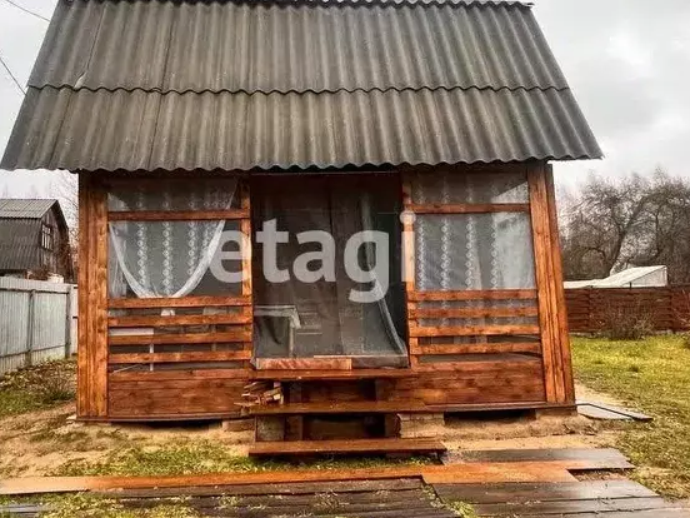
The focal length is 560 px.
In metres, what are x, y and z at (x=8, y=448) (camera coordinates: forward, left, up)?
(5.25, 3.27, -1.83)

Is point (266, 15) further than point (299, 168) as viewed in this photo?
Yes

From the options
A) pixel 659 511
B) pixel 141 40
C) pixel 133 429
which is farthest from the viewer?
pixel 141 40

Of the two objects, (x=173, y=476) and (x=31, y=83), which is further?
(x=31, y=83)

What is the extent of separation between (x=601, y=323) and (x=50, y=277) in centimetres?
2260

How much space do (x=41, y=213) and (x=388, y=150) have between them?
78.5 feet

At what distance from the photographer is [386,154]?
5.82m

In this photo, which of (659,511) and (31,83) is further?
(31,83)

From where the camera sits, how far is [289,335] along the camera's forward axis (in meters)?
6.63

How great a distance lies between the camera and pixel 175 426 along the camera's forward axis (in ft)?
18.8

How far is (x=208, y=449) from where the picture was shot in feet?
17.2

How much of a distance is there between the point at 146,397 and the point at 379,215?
3.44 m

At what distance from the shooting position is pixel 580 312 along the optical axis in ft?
64.7

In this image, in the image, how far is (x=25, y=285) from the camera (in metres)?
10.9

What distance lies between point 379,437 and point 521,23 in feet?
18.7

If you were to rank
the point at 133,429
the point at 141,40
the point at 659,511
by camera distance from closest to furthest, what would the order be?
the point at 659,511
the point at 133,429
the point at 141,40

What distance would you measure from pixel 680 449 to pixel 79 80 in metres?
7.20

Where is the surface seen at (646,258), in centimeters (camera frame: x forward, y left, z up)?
(3316, -1718, 7)

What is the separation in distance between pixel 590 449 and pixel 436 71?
4491 millimetres

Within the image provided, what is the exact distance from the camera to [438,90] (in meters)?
6.64

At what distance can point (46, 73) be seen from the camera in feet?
20.1

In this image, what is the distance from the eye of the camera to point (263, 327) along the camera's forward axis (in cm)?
660

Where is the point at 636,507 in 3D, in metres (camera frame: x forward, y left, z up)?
(3.91, -1.95, -1.67)
